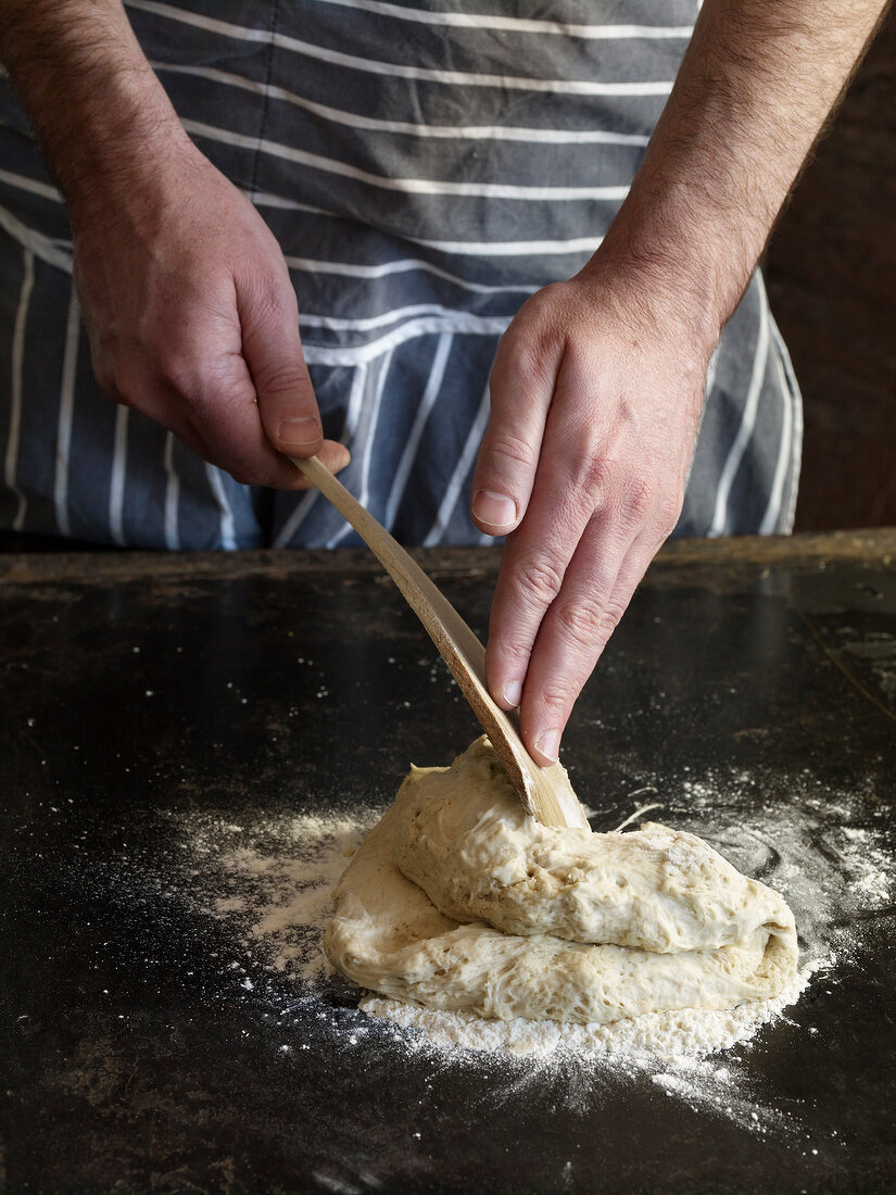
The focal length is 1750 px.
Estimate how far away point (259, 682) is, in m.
0.81
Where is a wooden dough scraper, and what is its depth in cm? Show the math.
Pixel: (457, 657)
Endpoints: (314, 456), (576, 826)
Span in the image = sqrt((576 - 314)^2 + (826 - 456)^2) = 453 px
True span: about 16.9 cm
Distance = focal length * true span / span in the image = 1750 * 16.9 / 453 = 65.3 cm
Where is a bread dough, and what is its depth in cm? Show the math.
Pixel: (546, 912)
Endpoints: (342, 880), (797, 952)
Span in the image = sqrt((797 - 342)^2 + (952 - 880)^2) = 461 px
True span: about 16.6 cm
Distance = focal length * true span / span in the image = 1750 * 16.6 / 461 = 63.0 cm
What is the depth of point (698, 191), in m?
0.71
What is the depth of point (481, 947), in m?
0.62
